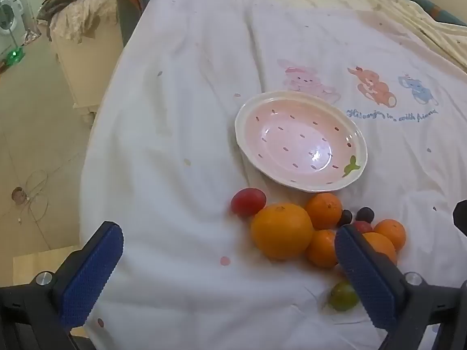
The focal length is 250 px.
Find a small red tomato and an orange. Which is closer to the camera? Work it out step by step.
Small red tomato: at (247, 201), depth ≈ 26.1 cm
Orange: at (282, 229), depth ≈ 22.5 cm
Depths: 22.5 < 26.1
Closer: orange
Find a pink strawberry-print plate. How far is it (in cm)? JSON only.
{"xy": [292, 135], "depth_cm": 37.7}
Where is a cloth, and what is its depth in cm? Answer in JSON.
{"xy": [193, 324], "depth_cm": 18.2}
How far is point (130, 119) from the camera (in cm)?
34.3
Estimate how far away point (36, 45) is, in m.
1.752
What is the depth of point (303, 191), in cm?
29.8
